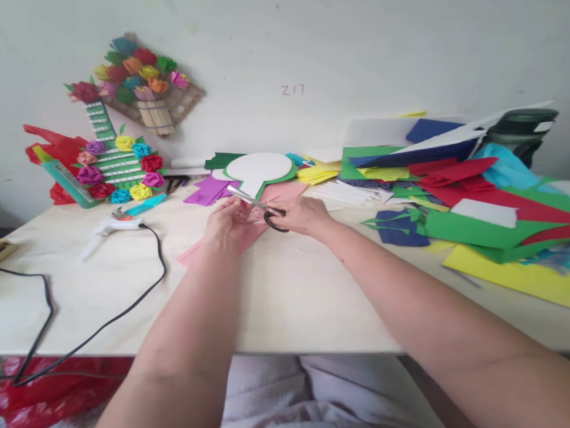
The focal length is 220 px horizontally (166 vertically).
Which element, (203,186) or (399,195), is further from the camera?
(203,186)

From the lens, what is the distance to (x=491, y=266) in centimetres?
33.9

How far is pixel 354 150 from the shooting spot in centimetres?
71.4

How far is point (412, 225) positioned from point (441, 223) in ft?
0.140

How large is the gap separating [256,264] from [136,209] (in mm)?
384

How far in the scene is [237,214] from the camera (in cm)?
39.9

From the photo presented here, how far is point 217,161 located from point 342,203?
1.412 ft

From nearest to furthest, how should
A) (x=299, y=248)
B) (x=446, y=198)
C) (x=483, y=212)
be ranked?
1. (x=299, y=248)
2. (x=483, y=212)
3. (x=446, y=198)

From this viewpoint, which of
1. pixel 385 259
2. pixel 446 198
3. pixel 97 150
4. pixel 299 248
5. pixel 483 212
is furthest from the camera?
pixel 97 150

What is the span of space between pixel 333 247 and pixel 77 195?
0.640 meters

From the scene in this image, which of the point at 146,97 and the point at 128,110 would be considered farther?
the point at 128,110

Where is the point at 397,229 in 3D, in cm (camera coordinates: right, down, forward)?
(18.7, 3.6, 41.4)

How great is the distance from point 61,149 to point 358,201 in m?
0.761

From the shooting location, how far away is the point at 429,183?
17.97 inches

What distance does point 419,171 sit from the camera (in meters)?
0.502

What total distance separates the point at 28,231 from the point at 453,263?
861 millimetres

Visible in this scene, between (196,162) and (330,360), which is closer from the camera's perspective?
(330,360)

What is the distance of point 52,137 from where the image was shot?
46.6 cm

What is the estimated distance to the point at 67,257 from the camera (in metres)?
0.353

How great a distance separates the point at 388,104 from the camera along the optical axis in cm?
70.1

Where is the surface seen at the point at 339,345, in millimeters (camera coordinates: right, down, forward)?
(55, 184, 242)

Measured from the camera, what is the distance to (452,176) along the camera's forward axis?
0.454 meters

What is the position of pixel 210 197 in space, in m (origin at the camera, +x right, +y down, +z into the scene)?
(-0.192, -0.056, 0.536)
